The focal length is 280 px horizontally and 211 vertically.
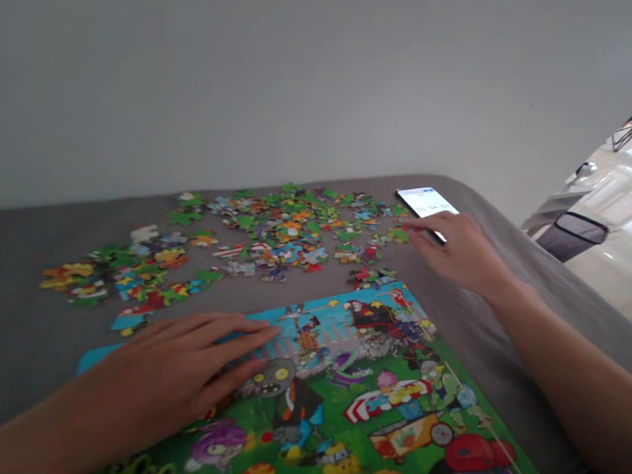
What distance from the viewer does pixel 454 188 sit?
18.46 inches

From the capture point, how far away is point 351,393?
222 millimetres

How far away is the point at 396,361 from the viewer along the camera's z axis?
0.241 meters

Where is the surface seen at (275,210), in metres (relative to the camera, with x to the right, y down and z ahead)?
(-0.052, -0.048, 0.415)

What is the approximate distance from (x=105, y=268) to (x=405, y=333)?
310 mm

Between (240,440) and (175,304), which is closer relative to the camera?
(240,440)

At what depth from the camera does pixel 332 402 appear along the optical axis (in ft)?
0.715

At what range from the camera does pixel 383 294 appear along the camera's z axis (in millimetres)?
302

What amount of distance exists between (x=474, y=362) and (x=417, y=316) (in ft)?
0.261

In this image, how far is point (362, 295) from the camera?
303mm

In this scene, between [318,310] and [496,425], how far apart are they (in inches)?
8.10

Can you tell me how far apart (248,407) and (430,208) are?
38.2 cm

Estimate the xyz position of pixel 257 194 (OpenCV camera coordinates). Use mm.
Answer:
(-78, -79, 435)

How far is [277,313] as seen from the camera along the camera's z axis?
286mm

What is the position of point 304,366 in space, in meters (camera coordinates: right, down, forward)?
(-0.010, 0.153, 0.244)

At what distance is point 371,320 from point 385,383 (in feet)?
0.250

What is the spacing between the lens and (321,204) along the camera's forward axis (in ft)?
1.404

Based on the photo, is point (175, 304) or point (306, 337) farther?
point (175, 304)

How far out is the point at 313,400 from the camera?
0.220 metres

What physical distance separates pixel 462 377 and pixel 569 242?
1.209 metres

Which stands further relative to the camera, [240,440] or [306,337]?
[306,337]
